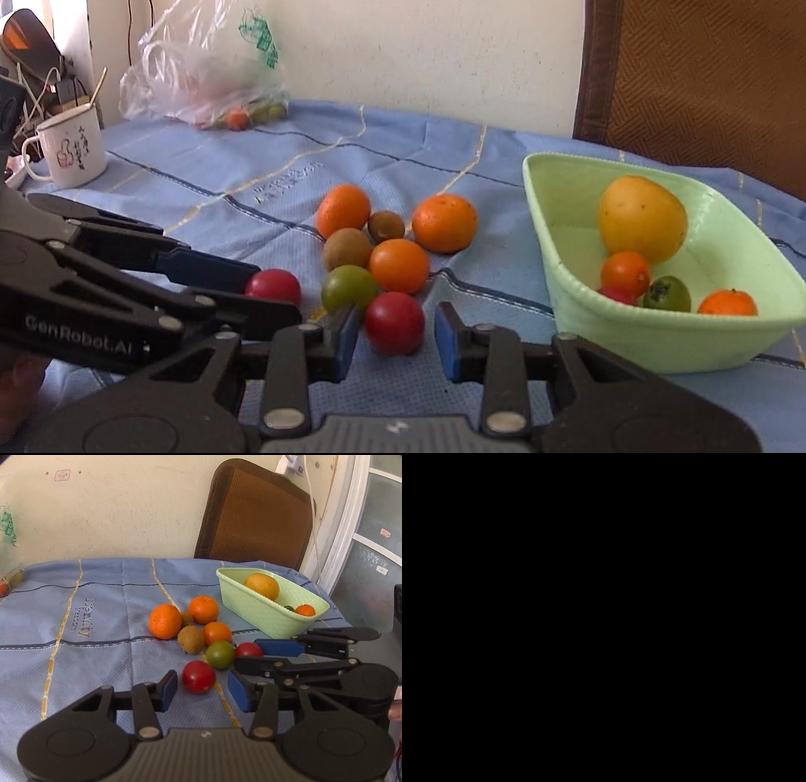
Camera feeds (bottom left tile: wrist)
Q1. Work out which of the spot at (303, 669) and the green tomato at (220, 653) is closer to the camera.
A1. I'd say the spot at (303, 669).

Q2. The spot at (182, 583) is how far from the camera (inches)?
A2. That's 15.0 in.

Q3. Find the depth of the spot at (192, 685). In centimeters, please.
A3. It's about 14.7 cm away.

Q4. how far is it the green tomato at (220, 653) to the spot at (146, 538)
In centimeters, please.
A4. Just about 32.5 cm.

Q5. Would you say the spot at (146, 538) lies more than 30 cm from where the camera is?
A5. Yes.

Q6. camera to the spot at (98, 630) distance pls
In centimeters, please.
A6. Maybe 20.0 cm.

